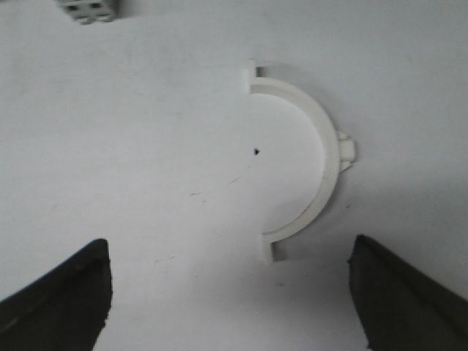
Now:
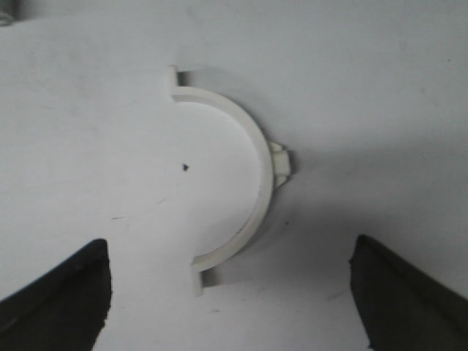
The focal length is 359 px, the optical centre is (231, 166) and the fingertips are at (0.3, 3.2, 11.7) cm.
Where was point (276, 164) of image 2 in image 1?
[342, 149]
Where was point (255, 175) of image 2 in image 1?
[319, 162]
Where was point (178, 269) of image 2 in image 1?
[247, 243]
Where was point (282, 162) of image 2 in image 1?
[348, 148]
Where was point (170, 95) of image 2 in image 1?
[249, 85]
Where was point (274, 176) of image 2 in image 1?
[340, 160]
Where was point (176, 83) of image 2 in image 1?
[256, 74]
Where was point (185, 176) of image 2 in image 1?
[255, 160]
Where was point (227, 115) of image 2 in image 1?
[296, 107]
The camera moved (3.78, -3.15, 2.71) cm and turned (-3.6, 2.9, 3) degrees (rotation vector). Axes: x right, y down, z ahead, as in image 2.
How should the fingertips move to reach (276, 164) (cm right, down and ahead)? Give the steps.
Match in image 1: (342, 149)
Lens distortion: small
Without the rotation = (342, 149) rotated by (3.6, -2.9, -3) degrees = (321, 121)
Disparity in x = 321 - 276 = 45 px
Pixels from centre = 321 - 231 = 90 px
Depth = (focal length * move right - pixels from centre * move ahead) / disparity = (359 * 3.78 - 90 * 2.71) / 45 = (1357.02 - 243.9) / 45 = 1113.12 / 45 = 24.7 cm
Right of the camera = (x - centre x) * depth / focal length = (276 - 231) * 24.7 / 359 = 3.1 cm
Down from the camera = (y - centre y) * depth / focal length = (164 - 166) * 24.7 / 359 = -0.1 cm
Offset = (right, down, depth) - fingertips = (3.1, -0.1, 24.7) - (0.3, 3.2, 11.7) = (2.8, -3.3, 13.0) cm
Would closing now pinch that exact spot? no
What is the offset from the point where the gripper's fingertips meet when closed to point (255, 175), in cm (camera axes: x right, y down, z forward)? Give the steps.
Match in image 1: (319, 162)
Lens distortion: small
Without the rotation = (319, 162) rotated by (3.6, -2.9, -3) degrees = (299, 135)
Disparity in x = 299 - 255 = 44 px
Pixels from centre = 299 - 231 = 68 px
Depth = (focal length * move right - pixels from centre * move ahead) / disparity = (359 * 3.78 - 68 * 2.71) / 44 = (1357.02 - 184.28) / 44 = 1172.74 / 44 = 26.7 cm
Right of the camera = (x - centre x) * depth / focal length = (255 - 231) * 26.7 / 359 = 1.8 cm
Down from the camera = (y - centre y) * depth / focal length = (175 - 166) * 26.7 / 359 = 0.7 cm
Offset = (right, down, depth) - fingertips = (1.8, 0.7, 26.7) - (0.3, 3.2, 11.7) = (1.5, -2.5, 15.0) cm
Would closing now pinch that exact spot? no
